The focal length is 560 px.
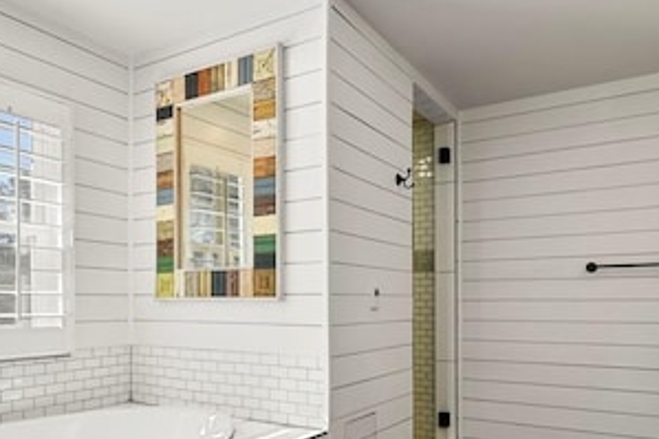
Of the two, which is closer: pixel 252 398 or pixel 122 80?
pixel 252 398

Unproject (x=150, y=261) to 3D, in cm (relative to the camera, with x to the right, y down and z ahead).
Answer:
(-99, 25, 307)

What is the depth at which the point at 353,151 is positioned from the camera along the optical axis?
278 centimetres

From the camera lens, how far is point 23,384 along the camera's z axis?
2.48m

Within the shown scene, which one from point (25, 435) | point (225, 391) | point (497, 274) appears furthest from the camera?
point (497, 274)

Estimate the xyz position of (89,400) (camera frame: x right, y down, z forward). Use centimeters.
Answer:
(-127, 96, 279)

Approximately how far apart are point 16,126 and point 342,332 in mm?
1774

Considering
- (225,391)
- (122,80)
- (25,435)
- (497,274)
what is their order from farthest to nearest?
(497,274) → (122,80) → (225,391) → (25,435)

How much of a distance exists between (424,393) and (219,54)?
8.65ft

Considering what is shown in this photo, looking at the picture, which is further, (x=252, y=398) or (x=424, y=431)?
(x=424, y=431)

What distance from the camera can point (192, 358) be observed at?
2.84 meters

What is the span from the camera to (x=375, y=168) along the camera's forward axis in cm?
298

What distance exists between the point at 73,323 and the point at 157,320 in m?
0.43

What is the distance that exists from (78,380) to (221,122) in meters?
1.51

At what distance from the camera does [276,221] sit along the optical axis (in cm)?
260

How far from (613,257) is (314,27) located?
2.29 m

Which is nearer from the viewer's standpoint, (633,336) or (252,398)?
(252,398)

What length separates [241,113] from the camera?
2836 mm

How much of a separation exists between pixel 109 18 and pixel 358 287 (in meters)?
1.77

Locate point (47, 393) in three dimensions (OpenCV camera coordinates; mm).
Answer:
(-1383, 858, 2592)

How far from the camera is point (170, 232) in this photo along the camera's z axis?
117 inches

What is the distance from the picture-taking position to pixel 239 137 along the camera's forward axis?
282 centimetres
